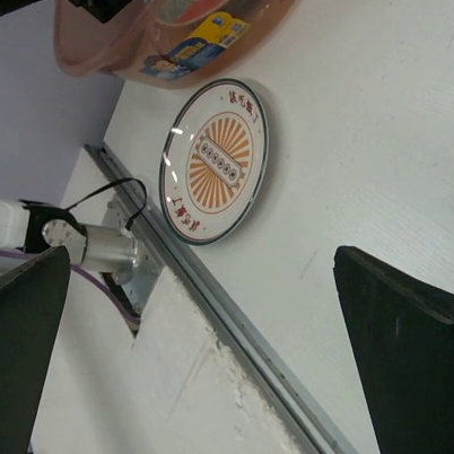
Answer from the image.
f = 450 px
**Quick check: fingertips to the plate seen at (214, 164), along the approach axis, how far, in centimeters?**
~29.6 centimeters

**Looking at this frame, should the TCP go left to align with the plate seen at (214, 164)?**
No

